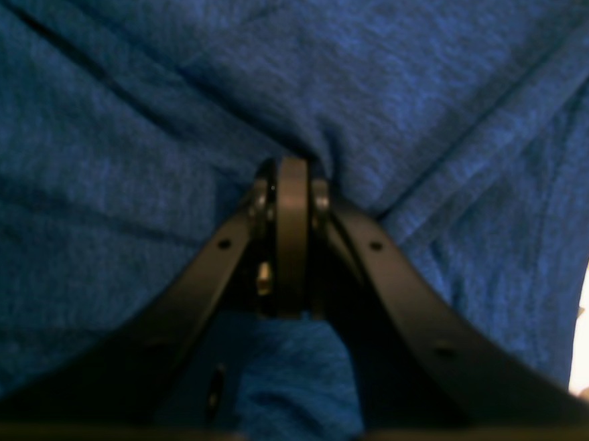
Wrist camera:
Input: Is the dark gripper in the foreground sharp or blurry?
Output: Blurry
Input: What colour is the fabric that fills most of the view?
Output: Dark blue
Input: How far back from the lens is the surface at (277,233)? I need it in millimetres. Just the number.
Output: 89
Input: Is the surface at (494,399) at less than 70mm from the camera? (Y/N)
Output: Y
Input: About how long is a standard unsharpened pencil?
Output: About 19 cm
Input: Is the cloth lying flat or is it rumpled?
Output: The cloth is rumpled, with several folds and creases.
